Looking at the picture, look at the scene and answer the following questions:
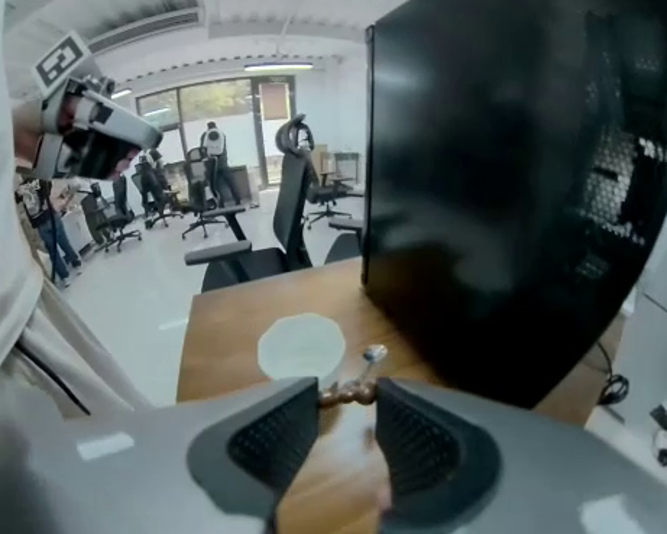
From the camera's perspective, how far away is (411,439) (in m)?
0.073

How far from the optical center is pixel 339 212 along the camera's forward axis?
10.371 feet

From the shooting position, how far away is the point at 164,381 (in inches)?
40.42

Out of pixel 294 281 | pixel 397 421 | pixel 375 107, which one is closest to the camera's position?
pixel 397 421

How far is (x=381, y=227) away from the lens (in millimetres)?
349

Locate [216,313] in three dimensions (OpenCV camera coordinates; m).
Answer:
(-0.248, 0.096, 0.426)

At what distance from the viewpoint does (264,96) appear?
12.758 feet

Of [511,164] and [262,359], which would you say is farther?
[262,359]

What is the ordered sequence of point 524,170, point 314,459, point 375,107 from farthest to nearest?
1. point 375,107
2. point 314,459
3. point 524,170

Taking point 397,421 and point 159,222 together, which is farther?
point 159,222

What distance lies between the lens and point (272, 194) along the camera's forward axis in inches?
176.51

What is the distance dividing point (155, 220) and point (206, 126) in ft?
7.310

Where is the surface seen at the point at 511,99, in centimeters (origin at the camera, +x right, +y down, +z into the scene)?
(13.5, -13.3, 11.4)

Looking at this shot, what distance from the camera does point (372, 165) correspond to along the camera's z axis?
327 millimetres

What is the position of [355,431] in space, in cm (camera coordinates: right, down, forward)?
(2.5, 20.5, 22.9)

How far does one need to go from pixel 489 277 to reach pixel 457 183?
98 millimetres

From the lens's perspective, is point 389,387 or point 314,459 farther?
point 314,459

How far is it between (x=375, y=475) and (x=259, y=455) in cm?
21.4

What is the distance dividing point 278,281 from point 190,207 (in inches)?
104.82

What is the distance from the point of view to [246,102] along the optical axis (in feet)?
12.605

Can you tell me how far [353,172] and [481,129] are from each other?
3831mm

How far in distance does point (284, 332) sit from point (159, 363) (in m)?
1.450

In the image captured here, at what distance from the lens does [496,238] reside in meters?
0.165
